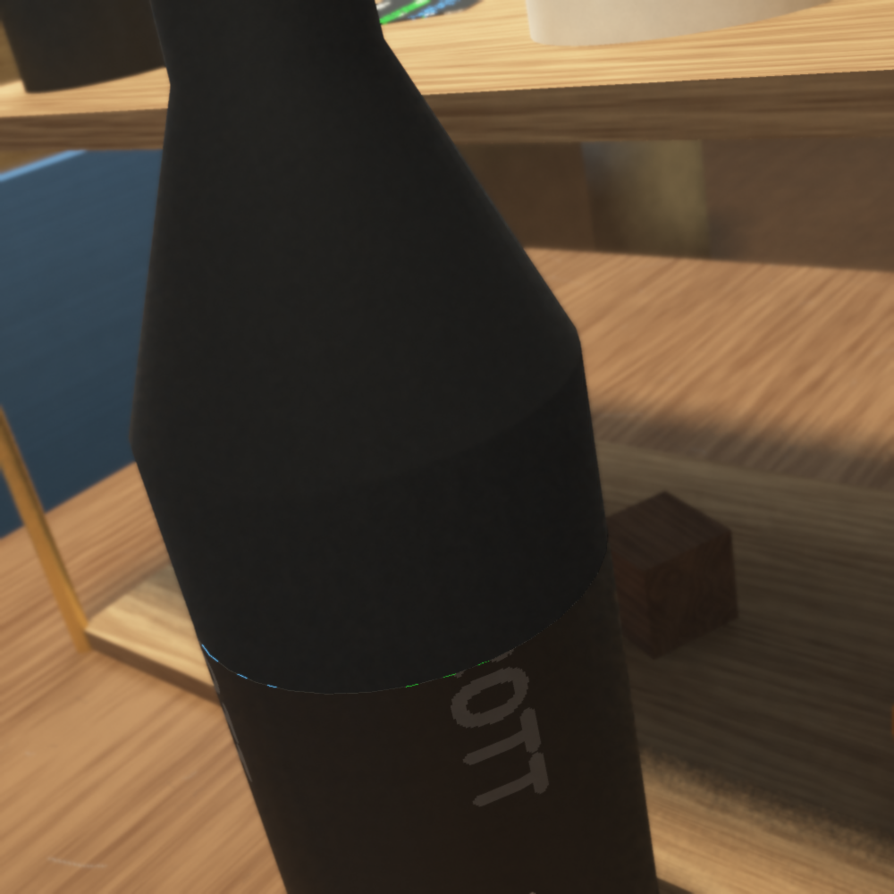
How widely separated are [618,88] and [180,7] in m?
0.08

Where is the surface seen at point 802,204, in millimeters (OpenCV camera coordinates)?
(984, -672, 3124)

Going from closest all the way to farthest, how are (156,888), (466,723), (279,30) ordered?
(279,30) < (466,723) < (156,888)

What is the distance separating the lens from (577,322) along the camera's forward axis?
69.2cm

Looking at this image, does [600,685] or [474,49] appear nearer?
[600,685]

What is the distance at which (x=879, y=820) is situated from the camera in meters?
0.31

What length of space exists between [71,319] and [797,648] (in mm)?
487

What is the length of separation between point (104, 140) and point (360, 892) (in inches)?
8.10

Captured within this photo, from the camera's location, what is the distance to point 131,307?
0.72m

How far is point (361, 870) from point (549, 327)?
0.10 metres

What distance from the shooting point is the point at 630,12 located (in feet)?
0.77

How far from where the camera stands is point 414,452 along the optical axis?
0.509 feet

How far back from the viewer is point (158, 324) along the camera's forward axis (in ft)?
0.54

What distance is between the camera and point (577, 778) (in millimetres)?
192

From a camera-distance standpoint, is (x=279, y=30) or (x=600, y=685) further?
(x=600, y=685)

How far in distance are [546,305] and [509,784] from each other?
7.7 centimetres

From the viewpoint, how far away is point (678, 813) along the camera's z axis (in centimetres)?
32.1

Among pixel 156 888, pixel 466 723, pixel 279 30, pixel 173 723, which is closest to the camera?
pixel 279 30

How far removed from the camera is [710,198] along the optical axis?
3332mm

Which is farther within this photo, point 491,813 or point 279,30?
point 491,813

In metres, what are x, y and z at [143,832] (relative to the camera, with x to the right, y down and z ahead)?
(-0.099, 0.126, 0.368)

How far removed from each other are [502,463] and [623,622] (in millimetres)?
244

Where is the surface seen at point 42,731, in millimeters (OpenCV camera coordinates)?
(-153, 108, 426)
